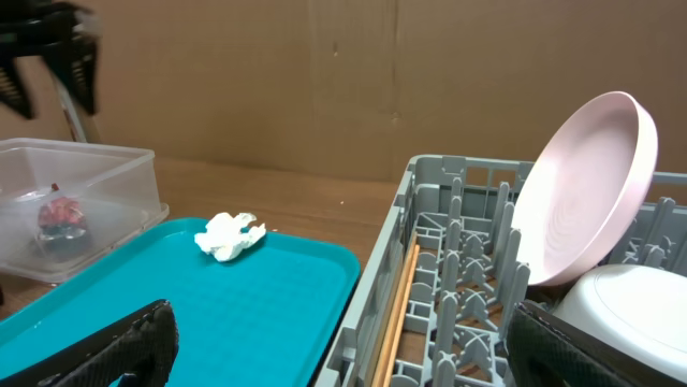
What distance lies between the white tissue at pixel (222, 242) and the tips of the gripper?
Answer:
About 35.3 cm
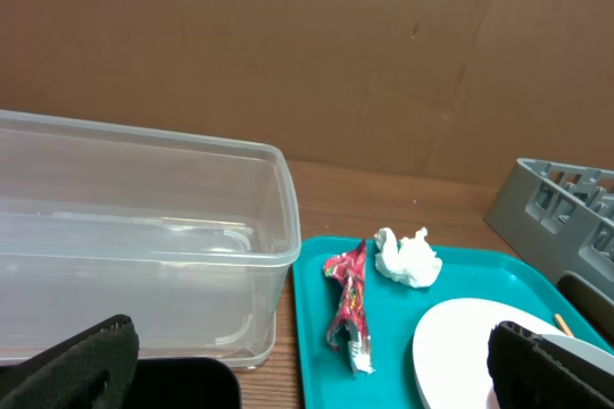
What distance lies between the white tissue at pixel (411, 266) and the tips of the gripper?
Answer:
About 30.0 cm
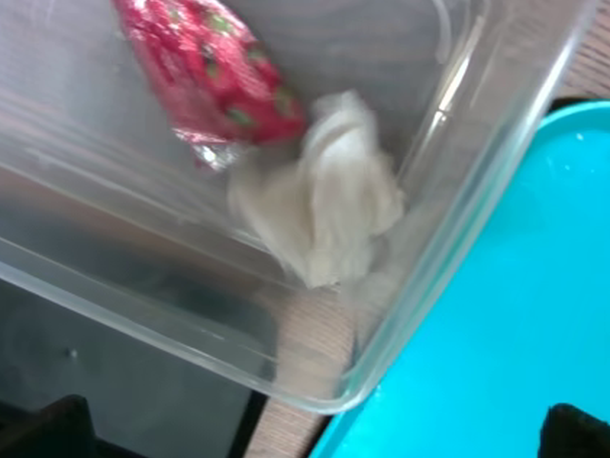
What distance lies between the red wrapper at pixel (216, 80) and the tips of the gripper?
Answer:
About 17.5 cm
